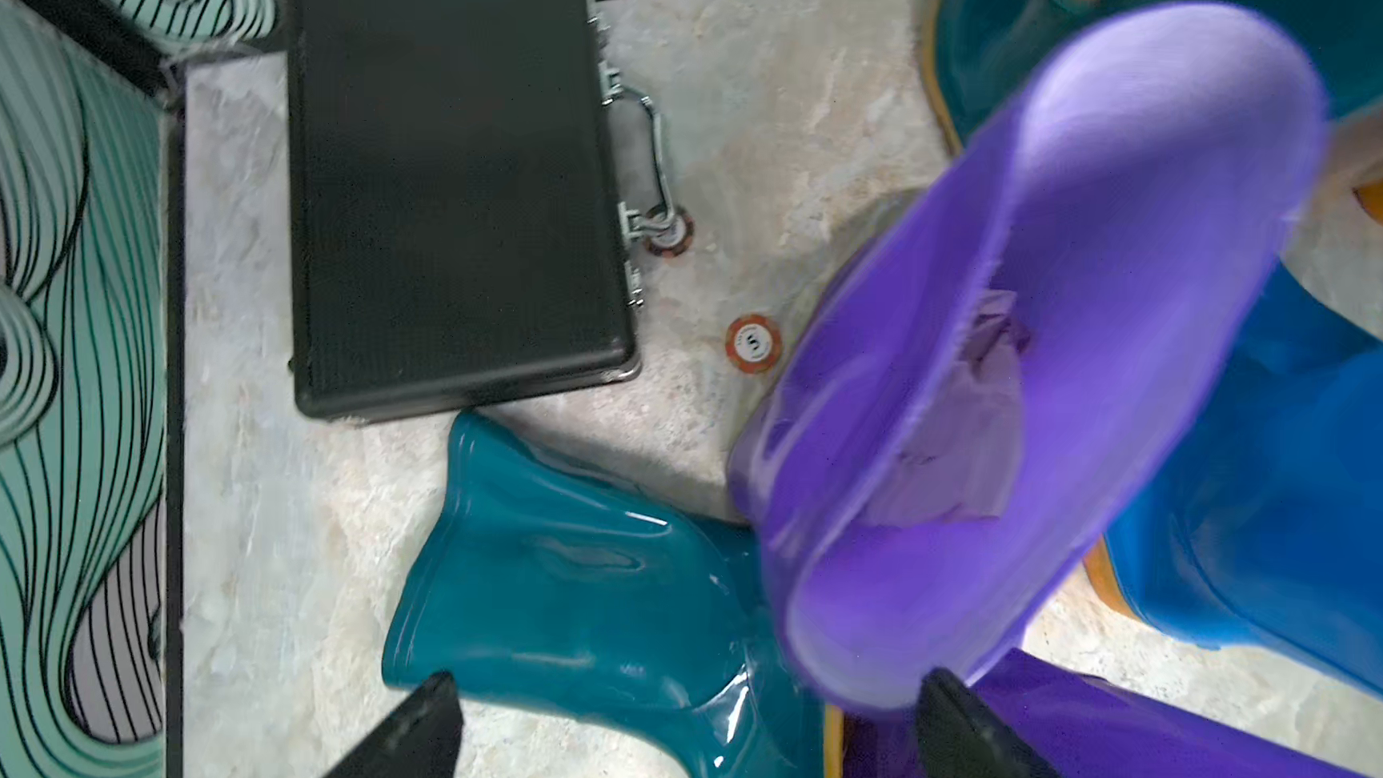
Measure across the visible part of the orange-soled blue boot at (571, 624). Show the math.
Real size ≈ 26.2 cm
Endpoints: (417, 559), (839, 737)
Size in pixels = sqrt((839 - 417)^2 + (737 - 559)^2) = 458 px
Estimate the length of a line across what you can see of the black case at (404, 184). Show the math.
Real size ≈ 20.1 cm
Endpoints: (291, 199), (612, 159)
Size in pixels = sqrt((612 - 291)^2 + (199 - 159)^2) = 323 px
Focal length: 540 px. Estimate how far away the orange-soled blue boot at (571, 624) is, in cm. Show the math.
Distance from the camera = focal length * real size / size in pixels = 540 * 26.2 / 458 = 30.9 cm
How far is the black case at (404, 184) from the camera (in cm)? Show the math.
Distance from the camera = focal length * real size / size in pixels = 540 * 20.1 / 323 = 33.6 cm
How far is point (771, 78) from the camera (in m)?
0.422
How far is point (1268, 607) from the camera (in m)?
0.244
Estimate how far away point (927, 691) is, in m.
0.089
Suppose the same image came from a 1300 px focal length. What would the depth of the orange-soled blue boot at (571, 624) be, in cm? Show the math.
Distance from the camera = focal length * real size / size in pixels = 1300 * 26.2 / 458 = 74.4 cm
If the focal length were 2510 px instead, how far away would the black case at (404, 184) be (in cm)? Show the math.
Distance from the camera = focal length * real size / size in pixels = 2510 * 20.1 / 323 = 156.2 cm
